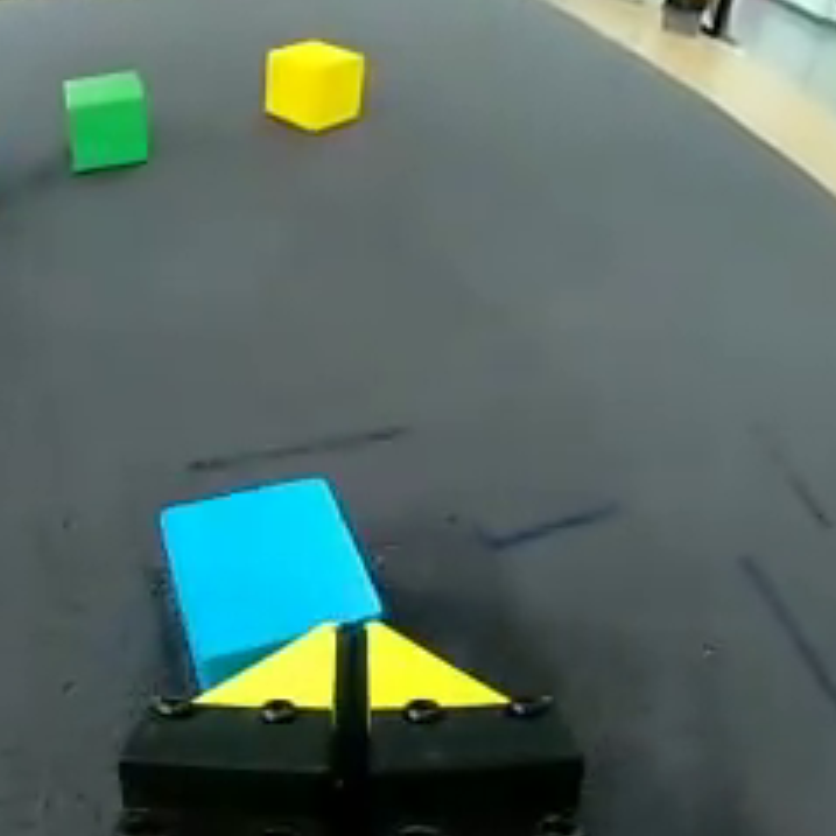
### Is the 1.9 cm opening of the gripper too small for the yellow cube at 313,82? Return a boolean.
True

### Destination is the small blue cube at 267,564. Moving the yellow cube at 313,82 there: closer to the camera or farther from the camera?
Closer

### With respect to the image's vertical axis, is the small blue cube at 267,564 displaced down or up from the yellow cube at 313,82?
Down

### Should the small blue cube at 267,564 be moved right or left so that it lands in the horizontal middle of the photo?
Right

